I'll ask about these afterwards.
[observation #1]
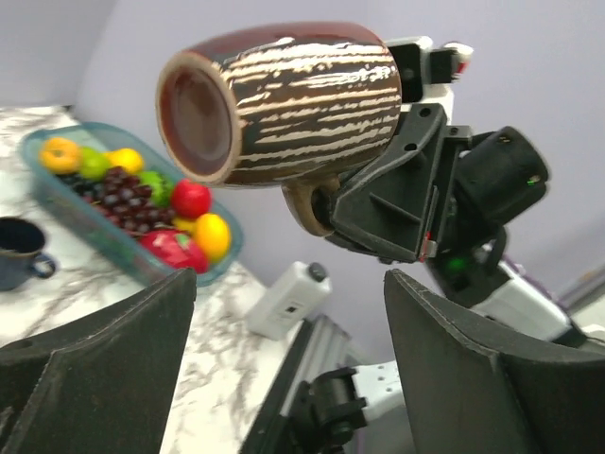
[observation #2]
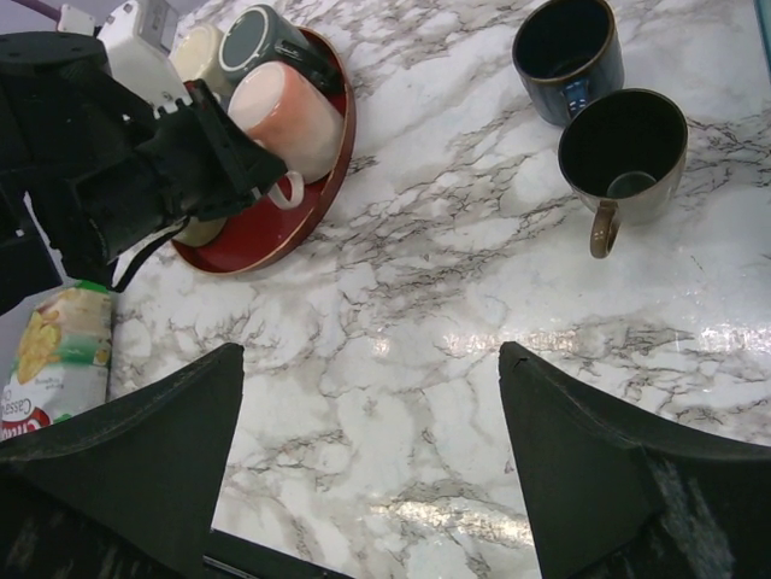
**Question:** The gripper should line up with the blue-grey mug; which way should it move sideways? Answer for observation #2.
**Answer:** right

